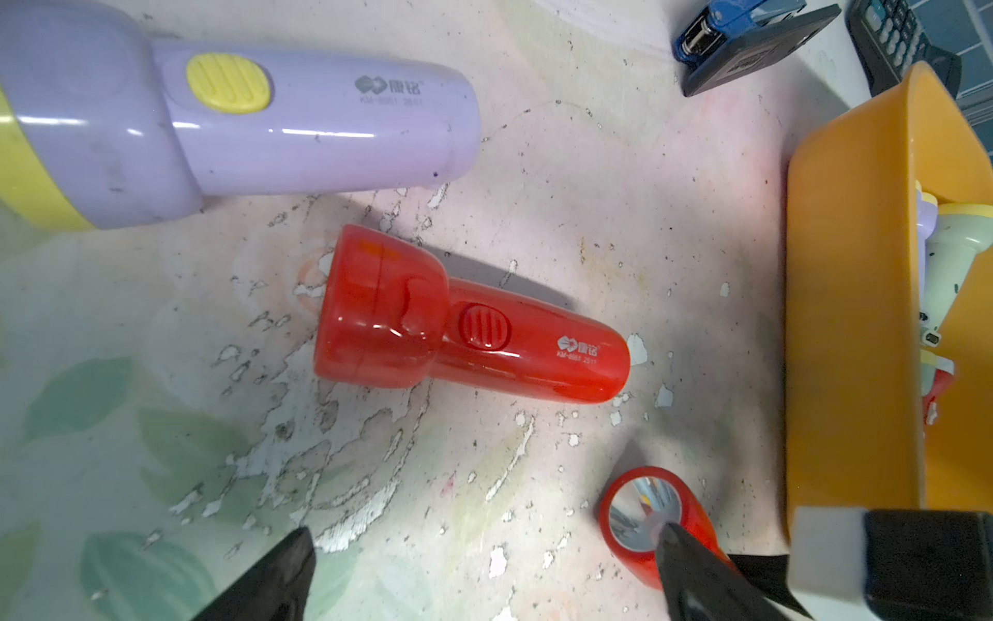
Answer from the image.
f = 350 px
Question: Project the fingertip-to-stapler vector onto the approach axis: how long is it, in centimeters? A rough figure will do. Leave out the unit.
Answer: 19

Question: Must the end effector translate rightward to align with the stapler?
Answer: yes

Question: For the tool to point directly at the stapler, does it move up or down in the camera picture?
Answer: up

